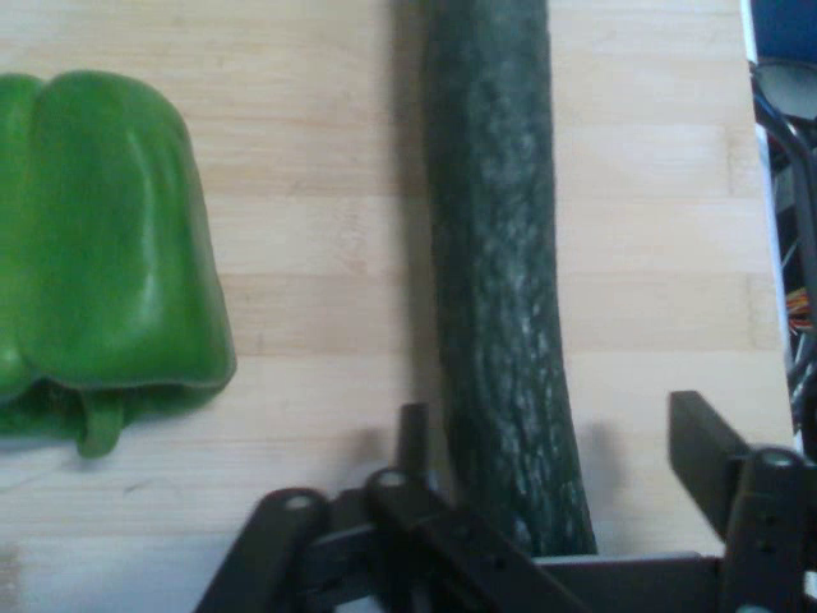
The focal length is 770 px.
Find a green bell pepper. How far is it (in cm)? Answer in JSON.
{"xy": [104, 243], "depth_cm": 16.3}
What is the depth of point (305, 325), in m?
0.224
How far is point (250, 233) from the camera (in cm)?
22.7
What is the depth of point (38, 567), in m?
0.204
